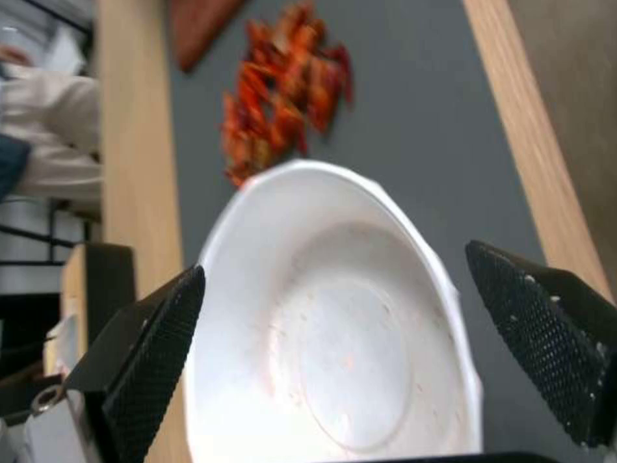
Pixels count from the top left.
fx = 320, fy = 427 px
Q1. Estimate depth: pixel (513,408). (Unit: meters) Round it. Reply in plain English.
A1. 0.22 metres, roughly.

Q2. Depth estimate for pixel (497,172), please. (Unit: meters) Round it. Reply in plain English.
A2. 0.24 metres from the camera.

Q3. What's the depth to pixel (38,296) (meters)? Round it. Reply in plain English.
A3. 2.06 metres.

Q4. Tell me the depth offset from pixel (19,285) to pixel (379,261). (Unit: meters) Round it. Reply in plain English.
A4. Close to -1.73 metres.

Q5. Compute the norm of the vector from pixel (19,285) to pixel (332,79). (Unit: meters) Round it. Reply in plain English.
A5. They're about 2.56 metres apart.

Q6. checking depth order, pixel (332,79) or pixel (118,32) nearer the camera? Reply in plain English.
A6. Pixel (332,79) is in front.

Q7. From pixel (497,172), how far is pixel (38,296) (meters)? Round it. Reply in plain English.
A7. About 2.67 metres apart.

